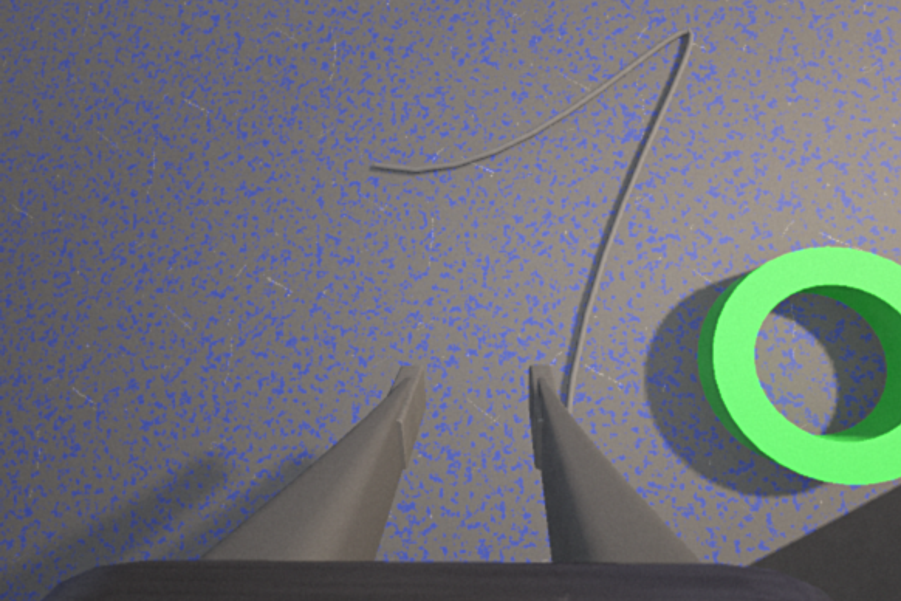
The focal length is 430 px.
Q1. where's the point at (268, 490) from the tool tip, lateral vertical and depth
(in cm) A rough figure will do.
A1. left 13 cm, down 11 cm, forward 6 cm

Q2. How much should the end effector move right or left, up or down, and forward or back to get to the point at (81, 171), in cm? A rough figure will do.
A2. left 30 cm, up 7 cm, forward 18 cm

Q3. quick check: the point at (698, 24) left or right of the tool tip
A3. right

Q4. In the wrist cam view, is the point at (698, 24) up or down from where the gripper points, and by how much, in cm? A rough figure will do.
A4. up 16 cm

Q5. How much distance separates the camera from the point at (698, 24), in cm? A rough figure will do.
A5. approx. 27 cm

